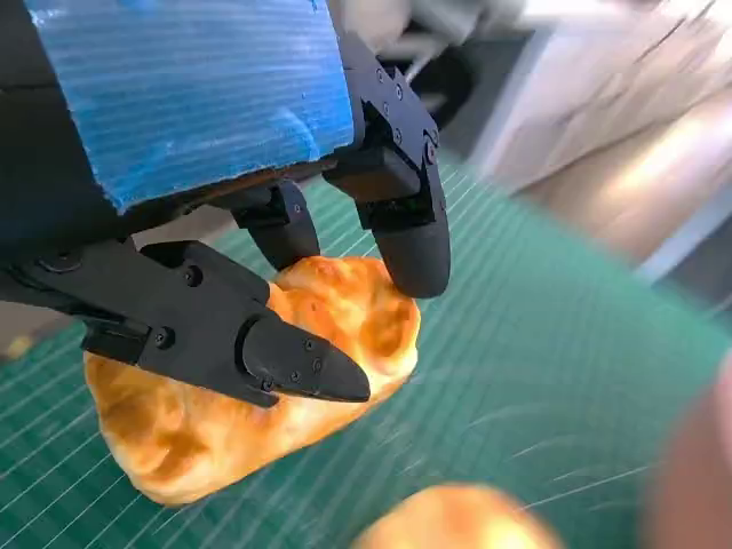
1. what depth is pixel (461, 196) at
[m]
0.352 metres or so.
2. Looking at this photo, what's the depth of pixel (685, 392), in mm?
Around 271 millimetres.
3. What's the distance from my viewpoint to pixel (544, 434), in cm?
Estimated at 21.7 centimetres.
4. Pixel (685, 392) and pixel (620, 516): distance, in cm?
11.4 centimetres or so.
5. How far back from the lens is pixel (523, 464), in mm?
It's roughly 203 millimetres from the lens.
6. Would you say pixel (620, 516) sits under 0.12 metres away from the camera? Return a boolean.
false
